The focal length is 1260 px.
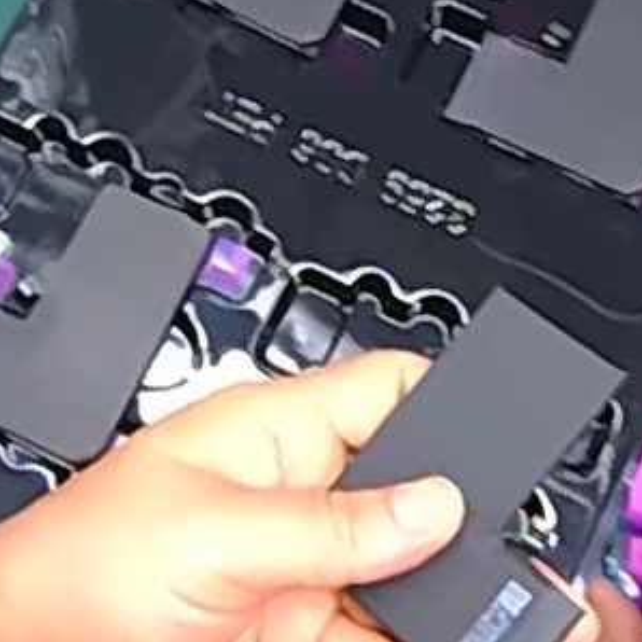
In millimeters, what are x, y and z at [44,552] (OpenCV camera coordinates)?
(-60, 50, 273)

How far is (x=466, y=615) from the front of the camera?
277 mm

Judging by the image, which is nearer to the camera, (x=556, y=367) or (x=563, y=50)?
(x=556, y=367)

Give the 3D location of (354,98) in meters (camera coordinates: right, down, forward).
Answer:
(0.009, -0.065, 0.364)

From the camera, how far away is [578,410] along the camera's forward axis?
284 millimetres

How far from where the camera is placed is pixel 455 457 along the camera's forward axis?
0.942 feet

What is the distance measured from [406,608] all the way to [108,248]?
0.444 ft

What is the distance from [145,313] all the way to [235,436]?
75 mm

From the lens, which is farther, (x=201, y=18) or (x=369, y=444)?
(x=201, y=18)

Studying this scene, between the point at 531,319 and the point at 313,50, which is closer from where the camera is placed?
the point at 531,319

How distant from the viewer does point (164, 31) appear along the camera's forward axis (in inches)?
14.39

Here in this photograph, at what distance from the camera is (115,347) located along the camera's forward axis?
0.35m

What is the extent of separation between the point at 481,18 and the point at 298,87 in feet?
0.19

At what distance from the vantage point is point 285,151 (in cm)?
35.5

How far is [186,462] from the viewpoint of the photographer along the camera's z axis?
27.9 centimetres

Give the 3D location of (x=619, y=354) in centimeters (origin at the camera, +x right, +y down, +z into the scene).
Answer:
(8.0, 0.9, 34.6)

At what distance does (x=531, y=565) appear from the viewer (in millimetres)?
278

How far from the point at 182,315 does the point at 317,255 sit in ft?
0.14

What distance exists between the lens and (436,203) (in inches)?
13.87

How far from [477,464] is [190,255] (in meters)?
0.11

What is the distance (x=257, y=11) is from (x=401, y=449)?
0.495 ft
